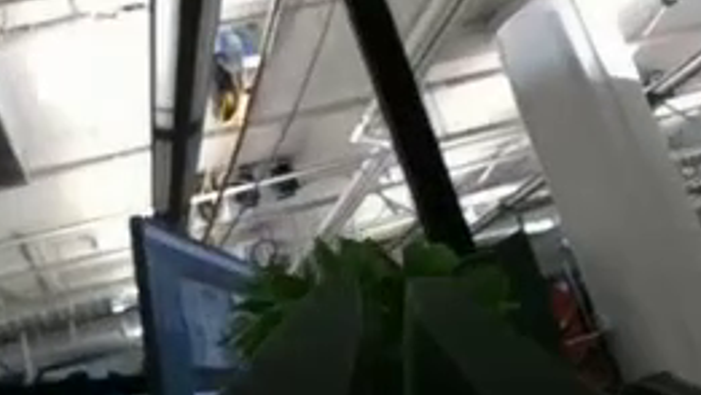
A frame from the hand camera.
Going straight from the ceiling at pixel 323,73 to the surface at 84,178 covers 1.13 meters.
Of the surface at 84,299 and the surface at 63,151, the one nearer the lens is the surface at 63,151.
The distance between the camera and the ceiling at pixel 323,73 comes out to 3.45 meters.
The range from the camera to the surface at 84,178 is 3.67 meters.
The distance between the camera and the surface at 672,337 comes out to 3.00 meters.
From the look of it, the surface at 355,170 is 4.08 meters from the camera.
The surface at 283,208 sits 4.13 meters from the camera.
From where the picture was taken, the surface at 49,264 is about 4.41 meters away.
